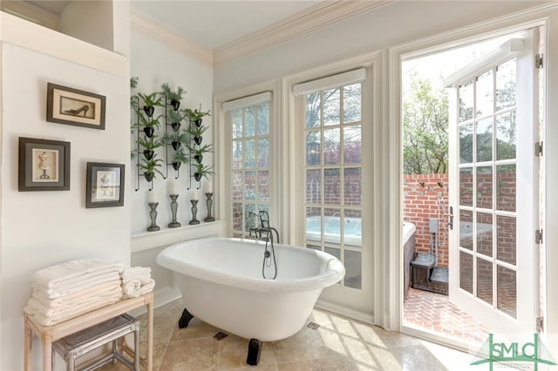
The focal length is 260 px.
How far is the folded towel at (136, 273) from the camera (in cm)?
148.1
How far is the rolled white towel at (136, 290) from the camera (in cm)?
145.5
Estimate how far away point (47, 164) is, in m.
1.426
